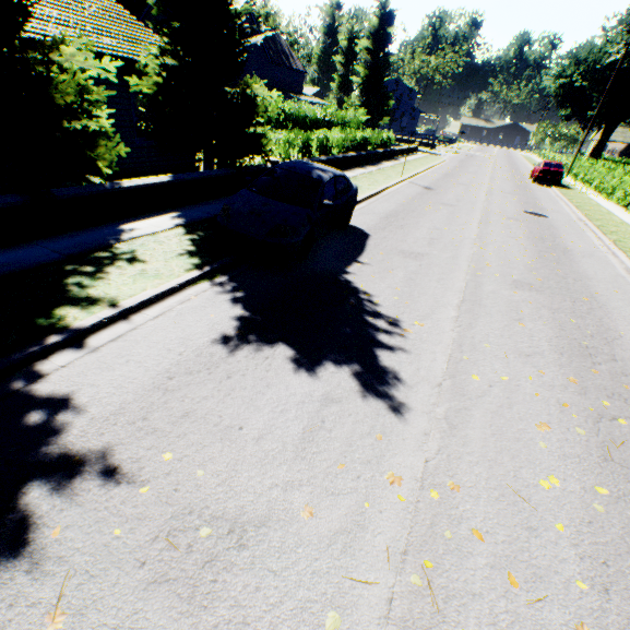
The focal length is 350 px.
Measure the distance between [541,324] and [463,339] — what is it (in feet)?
6.52

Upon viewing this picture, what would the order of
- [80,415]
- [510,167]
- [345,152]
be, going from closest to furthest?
[80,415], [345,152], [510,167]

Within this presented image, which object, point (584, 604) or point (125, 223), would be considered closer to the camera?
point (584, 604)

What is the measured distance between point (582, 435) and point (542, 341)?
87.2 inches

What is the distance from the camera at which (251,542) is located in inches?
105

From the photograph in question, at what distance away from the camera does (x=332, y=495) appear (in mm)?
3093

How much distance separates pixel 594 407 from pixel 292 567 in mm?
4464

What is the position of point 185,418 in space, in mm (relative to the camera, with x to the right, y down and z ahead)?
(-1353, 1076, 3589)

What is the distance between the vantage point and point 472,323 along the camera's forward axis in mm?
6262

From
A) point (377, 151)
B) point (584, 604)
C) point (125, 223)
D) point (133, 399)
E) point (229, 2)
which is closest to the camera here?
point (584, 604)

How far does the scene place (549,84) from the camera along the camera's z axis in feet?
171

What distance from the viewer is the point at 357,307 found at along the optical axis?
244 inches

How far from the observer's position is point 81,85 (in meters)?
6.65

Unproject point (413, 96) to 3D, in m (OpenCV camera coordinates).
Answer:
(20.79, -46.43, 75.23)

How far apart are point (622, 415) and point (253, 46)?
156 ft

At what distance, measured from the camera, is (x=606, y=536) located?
313 cm

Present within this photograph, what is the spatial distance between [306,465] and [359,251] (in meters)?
6.35

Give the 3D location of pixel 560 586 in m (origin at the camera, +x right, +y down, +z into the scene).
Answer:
(1.90, 2.10, 2.72)

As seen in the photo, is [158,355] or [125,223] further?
[125,223]

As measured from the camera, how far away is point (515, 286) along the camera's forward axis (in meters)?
8.13

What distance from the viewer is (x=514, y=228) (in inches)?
523

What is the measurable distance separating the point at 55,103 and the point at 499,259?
10760 mm

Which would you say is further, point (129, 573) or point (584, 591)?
point (584, 591)
